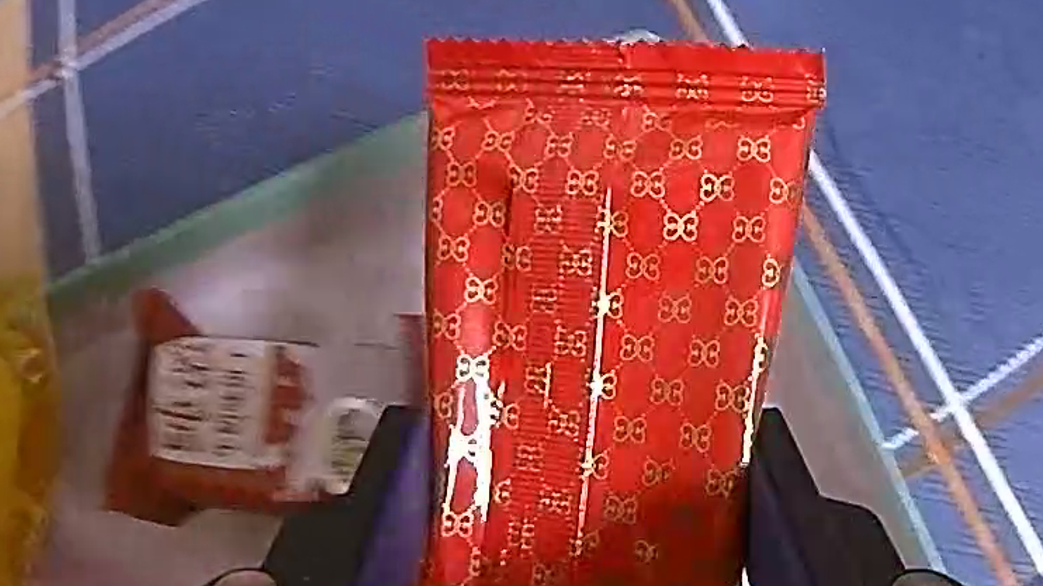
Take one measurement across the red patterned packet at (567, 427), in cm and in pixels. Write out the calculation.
Real span ≈ 4.3 cm
Edge pixels: (432, 414), (751, 446)
Apparent span = √((751 − 432)² + (446 − 414)²) = 321 px
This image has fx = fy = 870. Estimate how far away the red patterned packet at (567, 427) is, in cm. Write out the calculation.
Distance = focal length × real span / apparent span = 870 × 4.3 / 321 = 11.7 cm
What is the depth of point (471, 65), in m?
0.127
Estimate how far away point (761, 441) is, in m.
0.108
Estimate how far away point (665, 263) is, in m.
0.113
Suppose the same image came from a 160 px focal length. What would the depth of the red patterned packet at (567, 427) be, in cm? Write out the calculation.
Distance = focal length × real span / apparent span = 160 × 4.3 / 321 = 2.1 cm
